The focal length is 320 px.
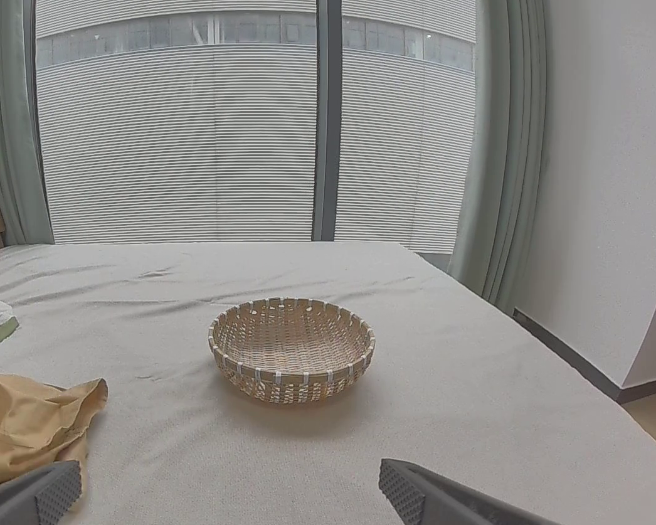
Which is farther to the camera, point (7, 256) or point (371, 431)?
point (7, 256)

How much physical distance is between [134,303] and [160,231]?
32.79 inches

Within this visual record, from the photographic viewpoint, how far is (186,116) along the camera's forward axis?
1349 millimetres

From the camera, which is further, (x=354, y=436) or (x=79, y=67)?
(x=79, y=67)

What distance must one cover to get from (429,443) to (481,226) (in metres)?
1.400

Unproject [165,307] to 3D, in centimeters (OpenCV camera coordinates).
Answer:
(-39.0, 10.5, 71.6)

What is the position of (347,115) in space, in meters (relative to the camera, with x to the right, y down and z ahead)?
(0.107, -0.655, 1.450)

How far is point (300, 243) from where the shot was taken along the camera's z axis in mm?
1456

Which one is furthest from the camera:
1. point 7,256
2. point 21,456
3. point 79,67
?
point 79,67

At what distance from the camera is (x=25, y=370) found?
40.3 centimetres

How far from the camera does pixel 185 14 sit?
1215 mm

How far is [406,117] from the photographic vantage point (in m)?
1.517

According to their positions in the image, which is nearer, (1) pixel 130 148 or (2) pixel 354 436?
(2) pixel 354 436

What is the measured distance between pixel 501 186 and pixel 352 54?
0.914 m

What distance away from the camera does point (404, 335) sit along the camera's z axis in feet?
2.390

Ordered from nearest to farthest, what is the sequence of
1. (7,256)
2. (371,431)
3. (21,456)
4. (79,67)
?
(21,456) < (371,431) < (7,256) < (79,67)

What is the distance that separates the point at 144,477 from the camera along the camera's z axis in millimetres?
290

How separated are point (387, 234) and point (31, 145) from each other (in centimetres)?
175.3

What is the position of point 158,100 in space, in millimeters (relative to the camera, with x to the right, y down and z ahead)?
(-724, -776, 1289)

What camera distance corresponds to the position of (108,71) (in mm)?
1179

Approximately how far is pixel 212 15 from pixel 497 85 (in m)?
1.333

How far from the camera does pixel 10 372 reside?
0.385 metres

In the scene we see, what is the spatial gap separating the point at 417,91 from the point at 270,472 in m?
1.640
